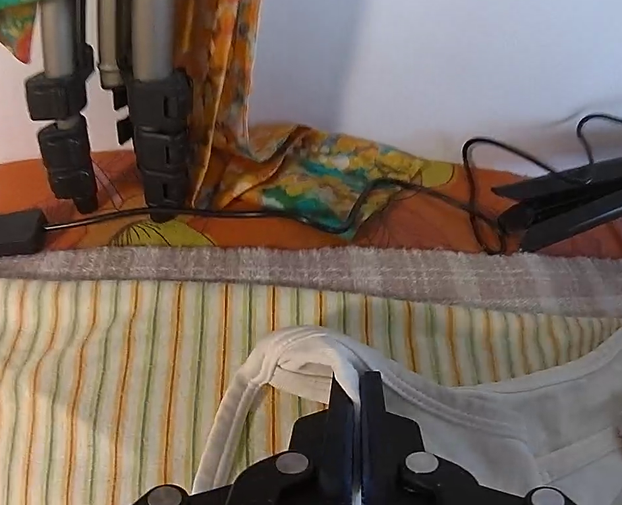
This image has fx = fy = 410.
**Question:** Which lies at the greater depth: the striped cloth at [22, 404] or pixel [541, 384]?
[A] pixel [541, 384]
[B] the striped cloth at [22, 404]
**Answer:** [A]

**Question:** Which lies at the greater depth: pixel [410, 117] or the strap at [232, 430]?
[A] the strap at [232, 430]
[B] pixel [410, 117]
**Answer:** [B]

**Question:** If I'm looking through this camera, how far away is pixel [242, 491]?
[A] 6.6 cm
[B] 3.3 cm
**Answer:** [A]

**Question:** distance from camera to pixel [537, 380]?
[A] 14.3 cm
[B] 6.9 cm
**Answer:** [A]

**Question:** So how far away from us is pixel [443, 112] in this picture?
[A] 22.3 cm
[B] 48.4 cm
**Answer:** [A]

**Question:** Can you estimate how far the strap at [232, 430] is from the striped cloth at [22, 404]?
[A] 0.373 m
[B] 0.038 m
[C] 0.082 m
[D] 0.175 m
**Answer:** [C]

